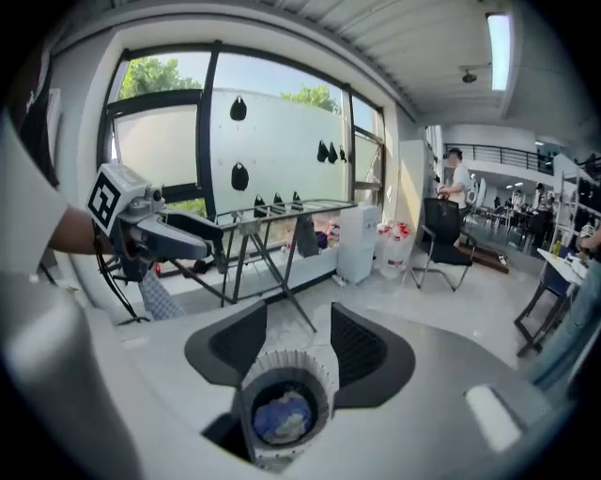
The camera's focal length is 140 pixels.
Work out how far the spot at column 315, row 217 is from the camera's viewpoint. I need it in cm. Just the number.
172.0
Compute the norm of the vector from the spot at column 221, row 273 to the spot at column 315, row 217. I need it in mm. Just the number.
1191
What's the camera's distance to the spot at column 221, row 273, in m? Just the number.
1.045
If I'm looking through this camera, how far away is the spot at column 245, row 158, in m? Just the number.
1.110
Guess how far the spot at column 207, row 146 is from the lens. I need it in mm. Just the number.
847
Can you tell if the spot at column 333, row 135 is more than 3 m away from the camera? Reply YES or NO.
NO.
